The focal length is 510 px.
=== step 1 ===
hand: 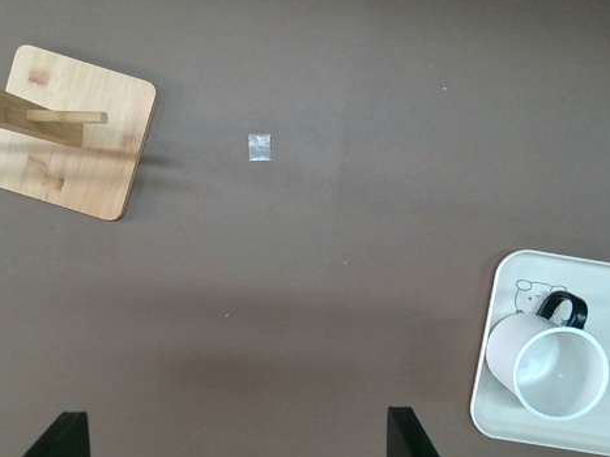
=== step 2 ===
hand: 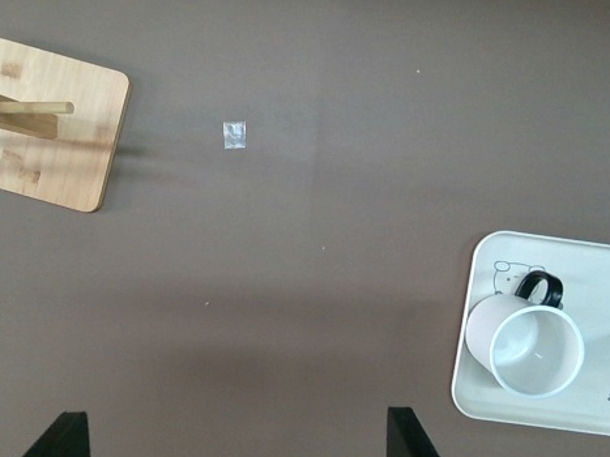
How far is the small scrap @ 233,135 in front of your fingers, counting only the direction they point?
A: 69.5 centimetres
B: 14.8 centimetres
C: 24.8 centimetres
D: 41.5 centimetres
D
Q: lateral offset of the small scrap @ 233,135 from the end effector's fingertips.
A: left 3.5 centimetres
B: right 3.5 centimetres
A
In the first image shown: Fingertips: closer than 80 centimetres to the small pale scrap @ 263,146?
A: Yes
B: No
A
